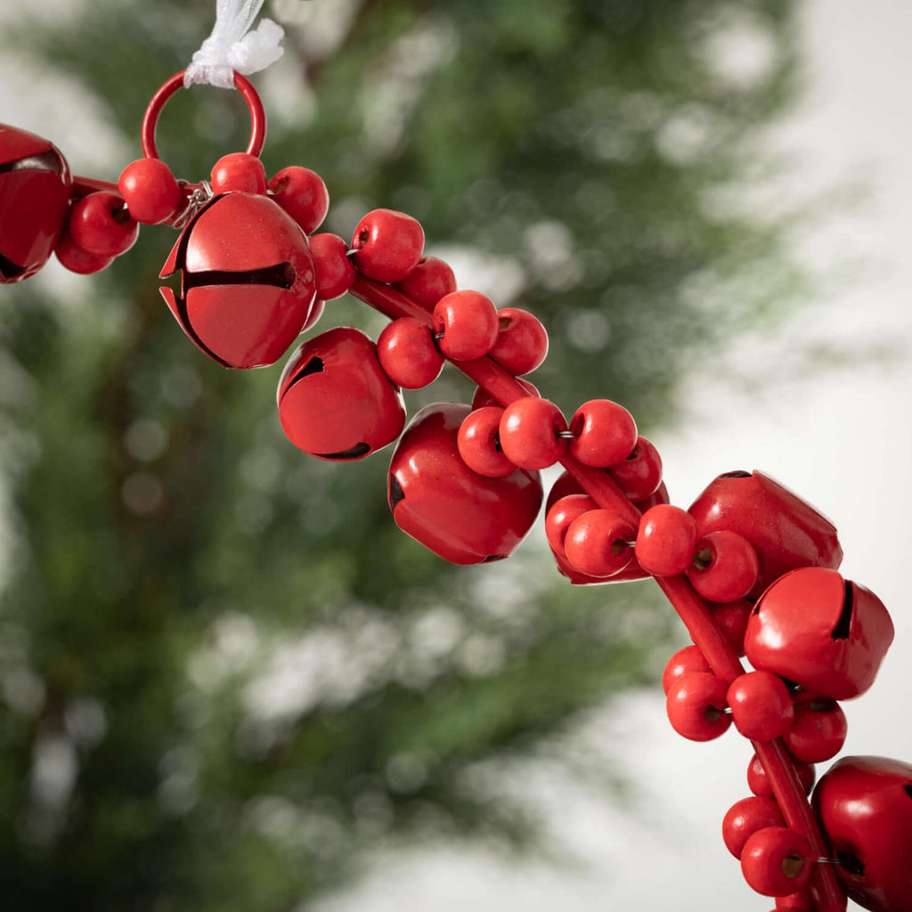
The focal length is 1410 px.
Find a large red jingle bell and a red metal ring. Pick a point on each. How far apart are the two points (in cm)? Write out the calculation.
Large red jingle bell: at (241, 280), depth ≈ 19.4 cm
Red metal ring: at (177, 85), depth ≈ 22.0 cm
Gap in the image plane ≈ 3.6 cm
Depth gap = 22.0 − 19.4 = 2.6 cm
Straight-line distance = √(gap in the image plane² + depth gap²) = √(3.6² + 2.6²) = 4.4 cm
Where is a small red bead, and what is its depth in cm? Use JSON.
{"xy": [723, 566], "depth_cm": 19.2}
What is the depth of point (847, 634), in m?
0.19
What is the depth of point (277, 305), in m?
0.20
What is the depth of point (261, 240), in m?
0.20
